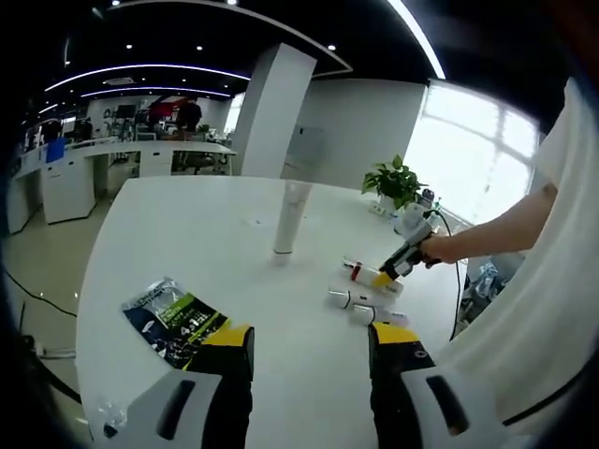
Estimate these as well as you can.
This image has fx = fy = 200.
pixel 286,123 distance from viewpoint = 254.4 cm
pixel 338,280 camera distance = 44.1 cm
depth at pixel 216,344 = 8.1 cm
farther of pixel 260,292 and pixel 421,120 = pixel 421,120
estimated 3D distance, pixel 286,123 to pixel 338,280 = 278.0 cm
lens-to-pixel 222,163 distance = 309.6 cm
